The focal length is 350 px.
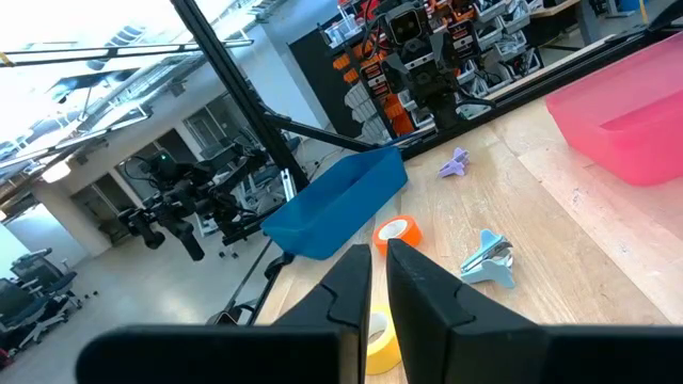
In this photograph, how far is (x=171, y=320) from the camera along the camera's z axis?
2.26m

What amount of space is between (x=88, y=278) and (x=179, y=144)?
1873 millimetres

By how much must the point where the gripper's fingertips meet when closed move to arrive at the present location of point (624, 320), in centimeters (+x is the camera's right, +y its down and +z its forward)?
(16.4, 5.9, 10.2)

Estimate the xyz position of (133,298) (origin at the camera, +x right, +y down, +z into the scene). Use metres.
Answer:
(-1.786, 0.892, 2.940)

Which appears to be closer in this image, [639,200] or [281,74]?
[639,200]

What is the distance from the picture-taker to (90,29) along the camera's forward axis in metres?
3.14

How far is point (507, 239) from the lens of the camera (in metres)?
0.32

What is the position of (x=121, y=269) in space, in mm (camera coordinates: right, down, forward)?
(-2455, 834, 3805)

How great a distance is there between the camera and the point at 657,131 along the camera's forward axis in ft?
0.87

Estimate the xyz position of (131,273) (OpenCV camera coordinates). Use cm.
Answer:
(-217.8, 82.2, 355.0)

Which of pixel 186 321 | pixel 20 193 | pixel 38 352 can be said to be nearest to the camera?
pixel 186 321

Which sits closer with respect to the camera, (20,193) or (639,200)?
(639,200)

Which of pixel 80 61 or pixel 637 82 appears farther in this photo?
pixel 80 61

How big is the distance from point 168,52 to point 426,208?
4.34 metres

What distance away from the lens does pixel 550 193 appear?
34.0 cm

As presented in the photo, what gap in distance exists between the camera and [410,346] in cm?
8.0

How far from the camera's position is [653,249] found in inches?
9.40

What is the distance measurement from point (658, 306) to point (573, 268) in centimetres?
5.6

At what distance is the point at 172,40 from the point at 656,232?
4463 mm

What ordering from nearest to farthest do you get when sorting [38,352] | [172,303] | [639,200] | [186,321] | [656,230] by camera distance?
[656,230], [639,200], [186,321], [172,303], [38,352]

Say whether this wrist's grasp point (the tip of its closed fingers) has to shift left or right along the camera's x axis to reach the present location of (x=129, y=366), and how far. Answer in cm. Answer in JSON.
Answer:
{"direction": "left", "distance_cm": 3.3}

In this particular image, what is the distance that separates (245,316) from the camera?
445 millimetres

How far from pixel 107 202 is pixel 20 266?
997 mm

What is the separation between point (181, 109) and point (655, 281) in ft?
14.70

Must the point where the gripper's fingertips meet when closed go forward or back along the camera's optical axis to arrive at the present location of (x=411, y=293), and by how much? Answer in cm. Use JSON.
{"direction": "back", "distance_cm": 3.2}

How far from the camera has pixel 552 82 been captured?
22.10 inches

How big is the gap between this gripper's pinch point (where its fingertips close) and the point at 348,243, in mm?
370
